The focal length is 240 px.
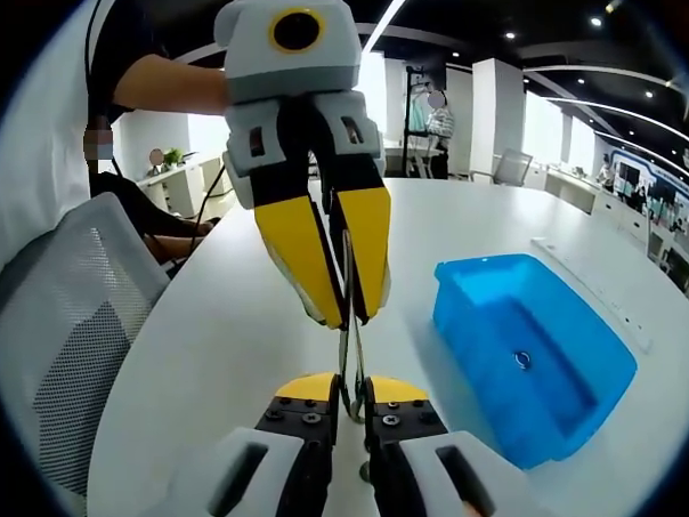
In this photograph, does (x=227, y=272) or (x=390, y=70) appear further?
(x=390, y=70)

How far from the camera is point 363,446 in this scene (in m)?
0.108

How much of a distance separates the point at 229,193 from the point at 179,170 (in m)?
1.354

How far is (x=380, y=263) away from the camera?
8.1cm

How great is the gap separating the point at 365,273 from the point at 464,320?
105mm

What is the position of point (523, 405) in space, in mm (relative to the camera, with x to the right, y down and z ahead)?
(92, 76, 82)

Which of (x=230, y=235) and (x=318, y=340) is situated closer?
(x=318, y=340)

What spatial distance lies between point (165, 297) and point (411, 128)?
1.912 m

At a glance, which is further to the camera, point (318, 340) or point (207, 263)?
point (207, 263)

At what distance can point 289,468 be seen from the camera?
0.138ft

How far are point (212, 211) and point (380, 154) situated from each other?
3498mm

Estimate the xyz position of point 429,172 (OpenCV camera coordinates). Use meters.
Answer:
(0.841, -0.863, 2.201)

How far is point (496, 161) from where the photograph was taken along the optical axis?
3.120 metres

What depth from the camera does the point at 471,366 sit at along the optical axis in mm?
135

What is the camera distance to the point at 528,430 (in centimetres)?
7.1

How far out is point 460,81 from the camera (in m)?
3.200

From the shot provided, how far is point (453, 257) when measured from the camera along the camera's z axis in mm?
291
